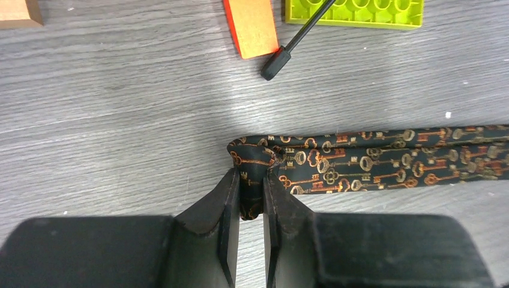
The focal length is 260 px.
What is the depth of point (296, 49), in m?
0.173
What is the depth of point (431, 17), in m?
0.193
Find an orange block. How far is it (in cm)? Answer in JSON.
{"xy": [249, 15], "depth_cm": 14.7}
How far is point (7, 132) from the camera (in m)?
0.142
